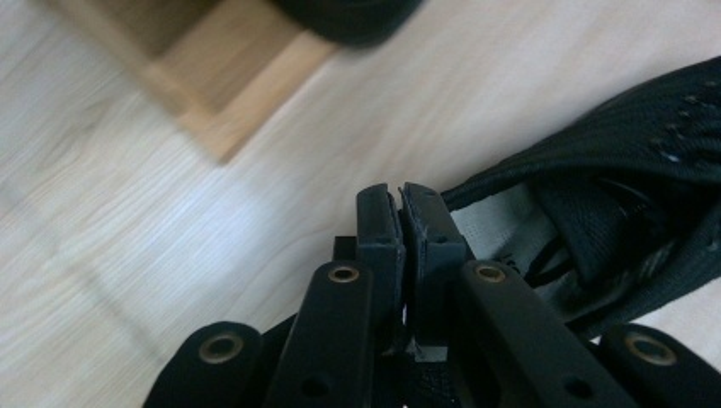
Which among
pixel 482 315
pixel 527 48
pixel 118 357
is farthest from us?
pixel 527 48

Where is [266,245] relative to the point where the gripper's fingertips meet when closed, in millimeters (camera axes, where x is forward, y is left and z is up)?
(97, 64, -16)

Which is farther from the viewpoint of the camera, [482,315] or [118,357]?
[118,357]

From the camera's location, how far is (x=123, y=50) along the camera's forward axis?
0.751 feet

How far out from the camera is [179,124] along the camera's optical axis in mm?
217

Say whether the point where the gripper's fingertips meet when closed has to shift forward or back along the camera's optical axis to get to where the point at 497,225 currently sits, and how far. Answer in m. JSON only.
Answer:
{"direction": "forward", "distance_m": 0.093}

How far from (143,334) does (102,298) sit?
3.3cm

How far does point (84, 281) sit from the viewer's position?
21.2cm

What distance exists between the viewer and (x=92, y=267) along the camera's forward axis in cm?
21.3

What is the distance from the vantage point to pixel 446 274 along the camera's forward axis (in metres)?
0.081

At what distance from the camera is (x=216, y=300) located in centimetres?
20.7

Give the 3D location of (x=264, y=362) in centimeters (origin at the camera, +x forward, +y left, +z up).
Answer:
(5.8, 1.5, -2.5)

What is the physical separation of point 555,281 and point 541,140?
0.259ft

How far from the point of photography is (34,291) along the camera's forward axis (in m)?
0.212

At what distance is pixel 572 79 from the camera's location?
0.220 meters

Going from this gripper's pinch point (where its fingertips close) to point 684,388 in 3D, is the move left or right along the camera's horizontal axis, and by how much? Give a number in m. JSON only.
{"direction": "right", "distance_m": 0.035}

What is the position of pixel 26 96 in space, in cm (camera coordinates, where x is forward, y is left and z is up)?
(23.4, 21.4, 6.9)

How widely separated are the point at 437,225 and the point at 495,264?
0.016 metres

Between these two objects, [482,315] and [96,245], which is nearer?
[482,315]

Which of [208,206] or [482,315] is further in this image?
[208,206]

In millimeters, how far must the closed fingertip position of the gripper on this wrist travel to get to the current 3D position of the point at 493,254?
113

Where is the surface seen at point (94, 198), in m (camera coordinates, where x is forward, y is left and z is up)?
(0.220, 0.160, 0.004)

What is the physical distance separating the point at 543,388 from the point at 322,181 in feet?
0.586

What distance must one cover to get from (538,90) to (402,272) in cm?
18.7

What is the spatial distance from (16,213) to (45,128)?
0.055m

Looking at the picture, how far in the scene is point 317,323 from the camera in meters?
0.061

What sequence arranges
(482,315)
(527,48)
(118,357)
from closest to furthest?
(482,315), (118,357), (527,48)
